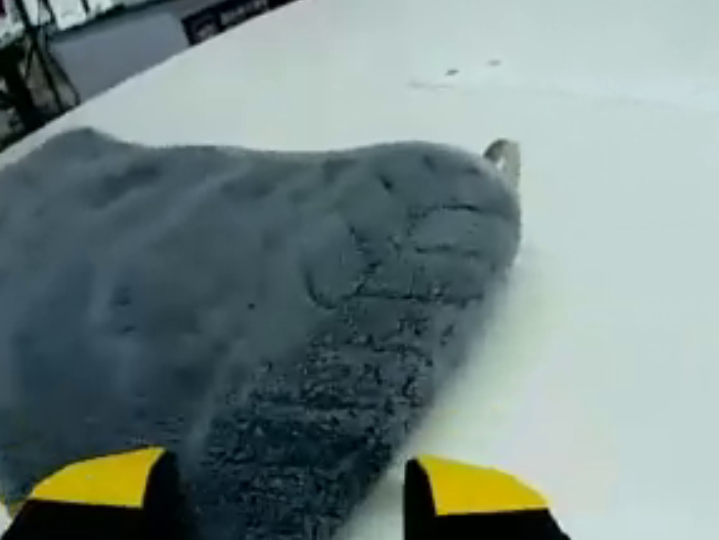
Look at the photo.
### How far does the camera sit from pixel (13, 43)? Measure in inches.
22

### At what distance from the camera does pixel (707, 38) appear? Measure in inches.
14

### What is the distance between the camera and pixel (385, 480)? Measure in inches.
5

### What depth would a depth sensor at the camera report for pixel (614, 41)? Measure in inches.
15

